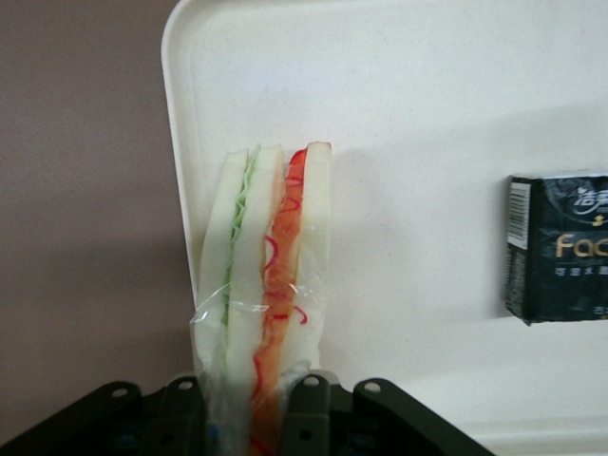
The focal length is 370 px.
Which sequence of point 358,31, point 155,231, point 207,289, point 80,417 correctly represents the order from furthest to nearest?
point 155,231 → point 358,31 → point 207,289 → point 80,417

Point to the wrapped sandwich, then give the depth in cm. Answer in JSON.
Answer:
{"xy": [267, 286], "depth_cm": 12.4}

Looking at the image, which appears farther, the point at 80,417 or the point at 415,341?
the point at 415,341

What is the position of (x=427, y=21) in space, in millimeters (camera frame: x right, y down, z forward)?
(60, -105, 181)

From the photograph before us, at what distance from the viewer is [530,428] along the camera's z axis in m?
0.22

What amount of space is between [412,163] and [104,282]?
0.604ft

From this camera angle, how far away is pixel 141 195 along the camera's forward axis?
0.20 meters

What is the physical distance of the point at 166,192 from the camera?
0.20 meters

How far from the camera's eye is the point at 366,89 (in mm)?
187

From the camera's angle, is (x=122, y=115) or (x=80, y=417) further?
(x=122, y=115)

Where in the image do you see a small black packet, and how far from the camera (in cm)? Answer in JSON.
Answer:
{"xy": [560, 245], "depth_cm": 17.3}

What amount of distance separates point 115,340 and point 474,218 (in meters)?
0.22

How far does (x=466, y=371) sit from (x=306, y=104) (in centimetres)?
17.6

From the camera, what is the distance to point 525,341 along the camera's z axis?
0.21m

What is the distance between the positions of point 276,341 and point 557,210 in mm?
144

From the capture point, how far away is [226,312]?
0.12 metres

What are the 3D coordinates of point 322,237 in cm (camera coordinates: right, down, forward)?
(0.6, 0.2, 13.8)

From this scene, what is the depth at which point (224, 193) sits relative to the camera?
158 mm

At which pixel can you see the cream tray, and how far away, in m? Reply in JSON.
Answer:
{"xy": [408, 114], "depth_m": 0.189}

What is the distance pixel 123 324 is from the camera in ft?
0.70
